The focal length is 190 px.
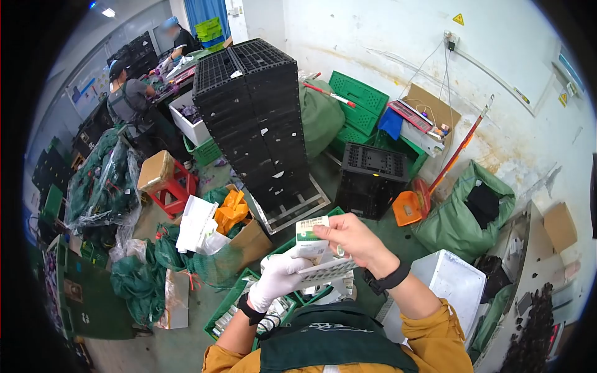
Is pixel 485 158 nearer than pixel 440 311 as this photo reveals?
No

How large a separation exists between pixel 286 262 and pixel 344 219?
11.9 centimetres

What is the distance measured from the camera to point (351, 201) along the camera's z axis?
162.7 cm

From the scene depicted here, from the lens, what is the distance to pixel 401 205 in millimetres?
1592

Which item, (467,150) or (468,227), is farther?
(467,150)

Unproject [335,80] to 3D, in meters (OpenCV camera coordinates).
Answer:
(0.183, -1.080, 1.533)

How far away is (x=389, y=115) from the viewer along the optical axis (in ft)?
3.872

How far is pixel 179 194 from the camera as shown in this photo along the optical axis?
1368 millimetres

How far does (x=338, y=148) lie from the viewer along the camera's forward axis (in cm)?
180.0

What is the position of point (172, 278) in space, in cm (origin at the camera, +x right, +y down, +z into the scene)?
(-105.3, 60.9, 101.7)

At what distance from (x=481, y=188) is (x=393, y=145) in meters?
0.870

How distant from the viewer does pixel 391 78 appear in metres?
1.173

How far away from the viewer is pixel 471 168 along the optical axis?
3.370 ft

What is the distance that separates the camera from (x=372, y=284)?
1.039 ft

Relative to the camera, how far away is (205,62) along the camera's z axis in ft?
2.311

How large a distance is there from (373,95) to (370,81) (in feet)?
0.419

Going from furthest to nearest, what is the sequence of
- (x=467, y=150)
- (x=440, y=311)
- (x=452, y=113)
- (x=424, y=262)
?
(x=467, y=150)
(x=452, y=113)
(x=424, y=262)
(x=440, y=311)

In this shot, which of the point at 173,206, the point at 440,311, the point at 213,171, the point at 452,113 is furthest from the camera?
the point at 213,171

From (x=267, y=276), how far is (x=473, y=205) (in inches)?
57.40

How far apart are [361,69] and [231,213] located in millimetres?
1485

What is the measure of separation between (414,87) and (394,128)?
1.200 ft

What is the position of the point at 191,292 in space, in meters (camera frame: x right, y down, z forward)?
(-1.036, 0.811, 1.201)

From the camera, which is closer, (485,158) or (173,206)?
(485,158)
